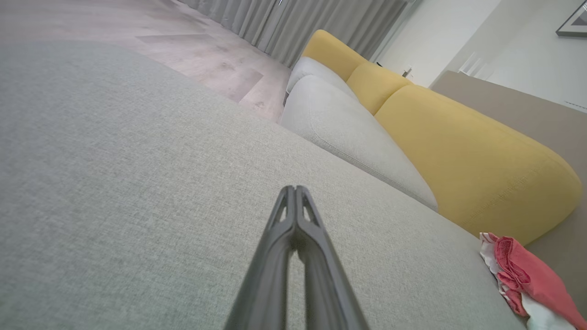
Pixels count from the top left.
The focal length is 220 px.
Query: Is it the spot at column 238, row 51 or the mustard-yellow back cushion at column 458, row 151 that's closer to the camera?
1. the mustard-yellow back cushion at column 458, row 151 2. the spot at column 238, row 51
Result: 1
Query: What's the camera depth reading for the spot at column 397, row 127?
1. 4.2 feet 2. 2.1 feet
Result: 1
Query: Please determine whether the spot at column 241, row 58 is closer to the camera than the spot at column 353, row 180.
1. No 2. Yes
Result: 1
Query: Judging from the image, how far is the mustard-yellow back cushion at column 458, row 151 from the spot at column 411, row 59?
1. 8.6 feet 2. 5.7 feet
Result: 2
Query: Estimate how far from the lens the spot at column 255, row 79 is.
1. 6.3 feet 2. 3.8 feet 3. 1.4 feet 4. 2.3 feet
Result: 1
